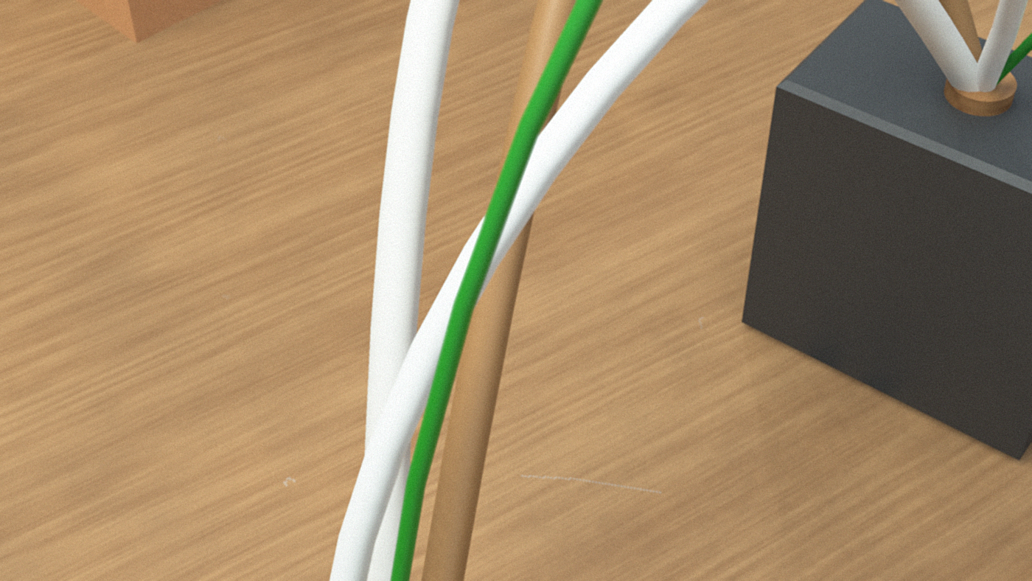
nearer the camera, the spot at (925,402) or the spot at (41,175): spot at (925,402)
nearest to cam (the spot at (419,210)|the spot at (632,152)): spot at (419,210)
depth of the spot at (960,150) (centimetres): 41.0
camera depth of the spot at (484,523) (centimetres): 44.5
